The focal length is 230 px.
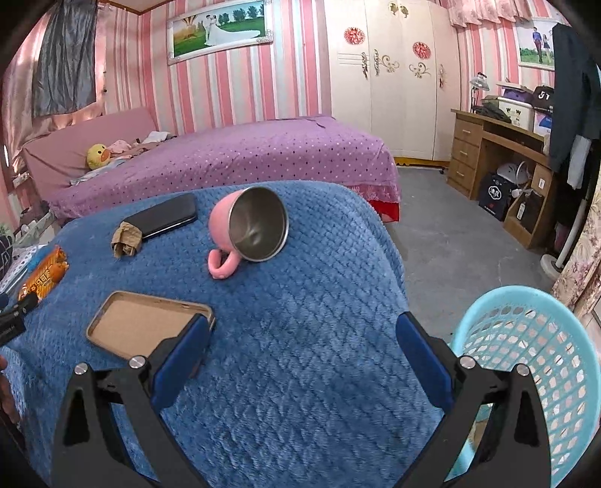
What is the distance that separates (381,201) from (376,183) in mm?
87

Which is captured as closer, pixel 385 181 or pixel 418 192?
pixel 385 181

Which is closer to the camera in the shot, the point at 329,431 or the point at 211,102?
the point at 329,431

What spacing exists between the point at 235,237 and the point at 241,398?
0.619 feet

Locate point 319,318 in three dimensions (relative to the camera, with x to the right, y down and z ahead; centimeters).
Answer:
(1.5, 5.9, 18.2)

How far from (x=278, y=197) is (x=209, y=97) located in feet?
9.556

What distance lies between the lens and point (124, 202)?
911 millimetres

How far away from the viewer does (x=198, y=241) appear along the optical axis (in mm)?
292

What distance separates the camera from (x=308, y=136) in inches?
38.77

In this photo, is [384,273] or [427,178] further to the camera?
[427,178]

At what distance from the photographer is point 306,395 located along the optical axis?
131 millimetres

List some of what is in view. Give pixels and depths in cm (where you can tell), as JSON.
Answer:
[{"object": "wooden desk", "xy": [465, 152], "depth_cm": 150.9}, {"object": "pink mug", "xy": [247, 225], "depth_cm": 28.4}, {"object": "light-blue trash basket", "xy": [526, 338]}, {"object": "purple bed", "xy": [233, 158], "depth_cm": 88.6}, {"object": "tan phone case", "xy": [147, 324], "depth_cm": 17.9}]

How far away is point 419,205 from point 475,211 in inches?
19.98

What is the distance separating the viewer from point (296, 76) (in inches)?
87.43

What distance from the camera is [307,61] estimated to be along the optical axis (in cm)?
210.4

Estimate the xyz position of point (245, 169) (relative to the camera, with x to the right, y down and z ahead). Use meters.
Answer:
(-0.231, -0.318, 0.900)

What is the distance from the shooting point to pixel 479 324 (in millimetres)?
188

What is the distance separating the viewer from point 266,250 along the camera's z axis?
0.846 ft
